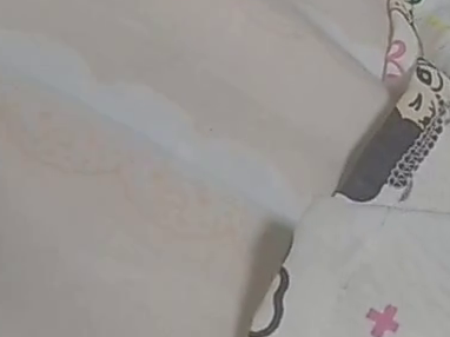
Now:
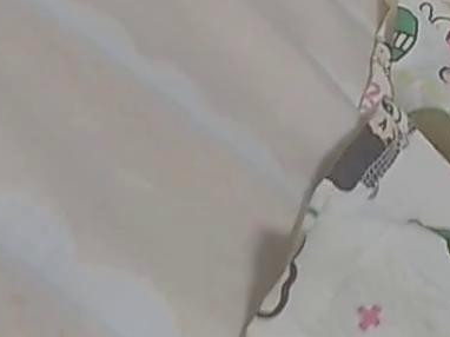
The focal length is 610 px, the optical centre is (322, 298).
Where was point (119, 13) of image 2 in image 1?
[66, 28]
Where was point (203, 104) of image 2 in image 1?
[189, 130]
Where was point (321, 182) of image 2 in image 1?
[337, 194]
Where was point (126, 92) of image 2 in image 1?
[89, 142]
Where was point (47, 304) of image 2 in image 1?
out of view
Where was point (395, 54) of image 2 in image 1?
out of view
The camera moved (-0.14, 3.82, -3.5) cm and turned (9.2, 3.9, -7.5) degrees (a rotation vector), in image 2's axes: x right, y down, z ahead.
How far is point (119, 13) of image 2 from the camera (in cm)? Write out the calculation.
Same point in image 1: (66, 28)
Lens distortion: too large to triangulate
Depth ≈ 18.2 cm
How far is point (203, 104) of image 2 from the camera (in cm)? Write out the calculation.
Same point in image 1: (189, 130)
Lens distortion: too large to triangulate
Depth ≈ 18.4 cm
